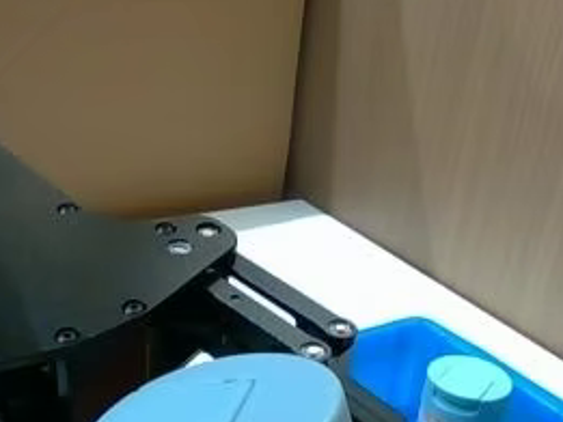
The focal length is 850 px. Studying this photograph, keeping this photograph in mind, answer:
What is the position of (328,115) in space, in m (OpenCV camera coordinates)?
(0.048, -0.097, 0.909)

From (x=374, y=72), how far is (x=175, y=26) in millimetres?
193

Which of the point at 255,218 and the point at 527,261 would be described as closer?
the point at 527,261

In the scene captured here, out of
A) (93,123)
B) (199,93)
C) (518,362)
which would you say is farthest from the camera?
(199,93)

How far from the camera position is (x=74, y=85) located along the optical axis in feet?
2.611

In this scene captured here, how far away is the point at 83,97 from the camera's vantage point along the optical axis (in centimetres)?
80.4

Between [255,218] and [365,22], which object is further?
[255,218]

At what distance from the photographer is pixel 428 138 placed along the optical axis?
798 mm

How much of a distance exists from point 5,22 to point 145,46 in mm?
136

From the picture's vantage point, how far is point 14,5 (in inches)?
29.06

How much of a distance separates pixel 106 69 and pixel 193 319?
656 mm

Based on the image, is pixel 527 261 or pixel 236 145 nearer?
pixel 527 261

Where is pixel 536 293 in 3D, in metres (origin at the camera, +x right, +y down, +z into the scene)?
(0.210, 0.070, 0.718)

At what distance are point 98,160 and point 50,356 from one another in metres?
0.696

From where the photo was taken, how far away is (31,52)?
0.762 m

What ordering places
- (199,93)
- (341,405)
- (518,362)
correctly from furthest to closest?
(199,93), (518,362), (341,405)

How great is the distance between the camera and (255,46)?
2.915 ft

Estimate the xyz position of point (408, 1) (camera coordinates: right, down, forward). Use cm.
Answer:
(11.1, -18.3, 79.4)

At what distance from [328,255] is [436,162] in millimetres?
137

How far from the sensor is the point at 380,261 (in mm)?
840

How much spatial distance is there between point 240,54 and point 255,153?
112 mm

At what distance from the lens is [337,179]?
2.991ft

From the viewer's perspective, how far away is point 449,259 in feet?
2.610
